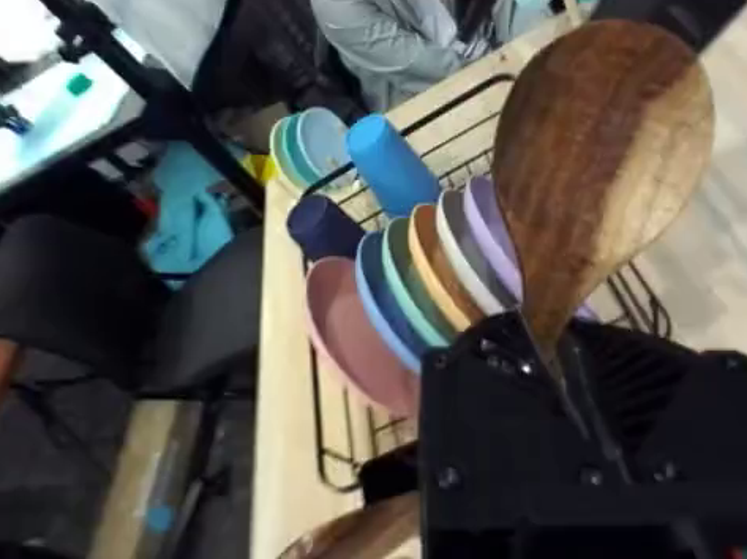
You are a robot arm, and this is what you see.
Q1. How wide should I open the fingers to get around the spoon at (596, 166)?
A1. 8.0 centimetres

